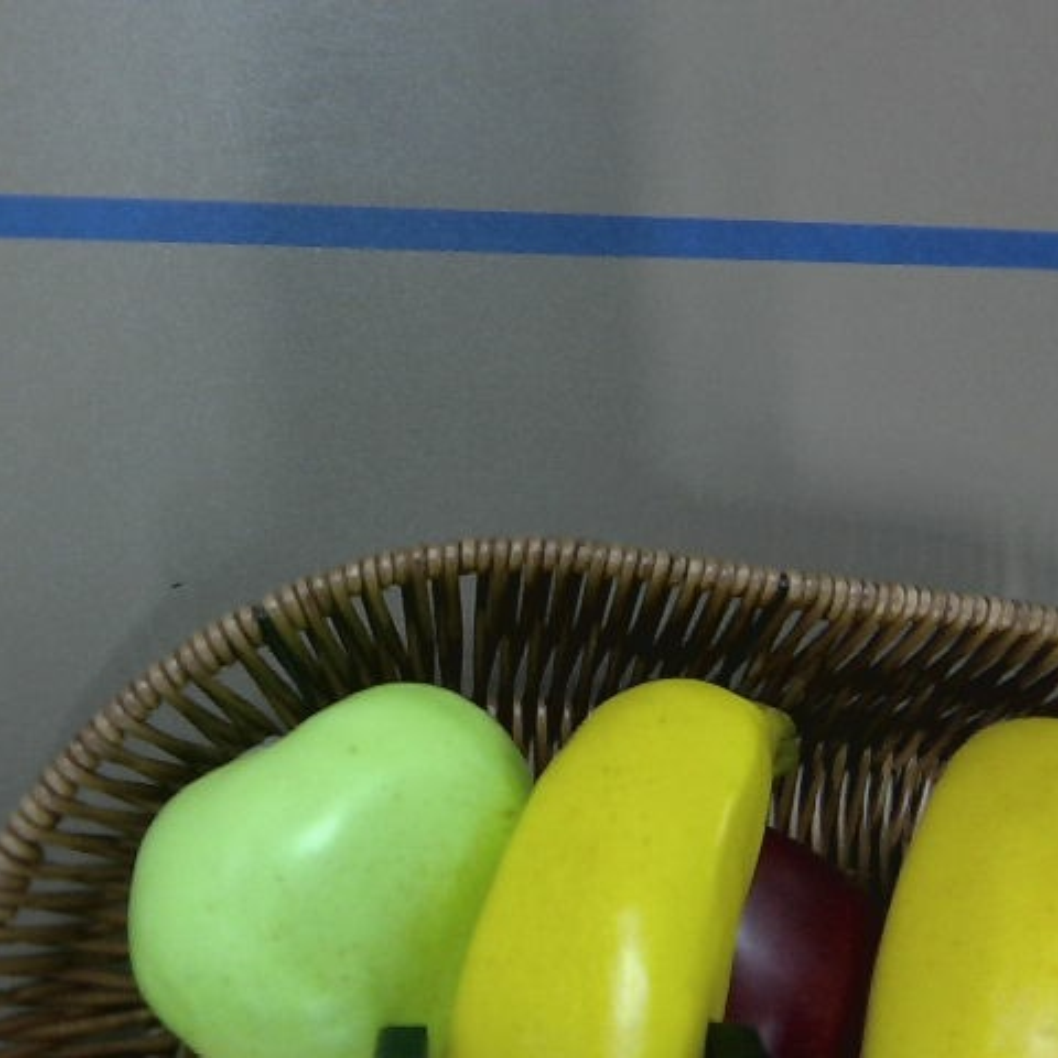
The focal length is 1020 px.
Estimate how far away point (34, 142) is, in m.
0.233
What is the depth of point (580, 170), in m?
0.248
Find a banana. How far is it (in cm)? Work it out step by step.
Pixel: (600, 948)
Endpoints: (507, 850), (738, 915)
Size in pixels = √((738 - 507)² + (915 - 850)²) = 240 px
Actual size ≈ 3.6 cm
Distance = focal length · actual size / size in pixels = 1020 · 3.6 / 240 = 15.3 cm
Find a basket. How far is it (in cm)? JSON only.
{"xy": [884, 673], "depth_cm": 22.3}
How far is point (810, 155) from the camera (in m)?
0.255
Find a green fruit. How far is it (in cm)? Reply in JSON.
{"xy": [311, 880], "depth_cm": 16.2}
